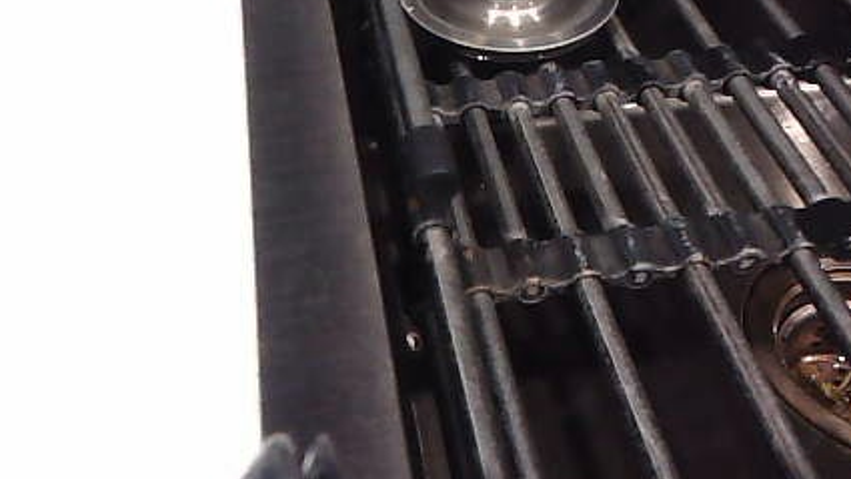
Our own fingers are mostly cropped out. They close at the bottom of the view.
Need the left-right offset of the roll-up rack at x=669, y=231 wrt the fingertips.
right 9.3 cm
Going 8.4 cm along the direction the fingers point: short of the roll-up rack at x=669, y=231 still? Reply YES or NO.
YES
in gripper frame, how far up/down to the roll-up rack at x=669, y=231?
down 8.4 cm
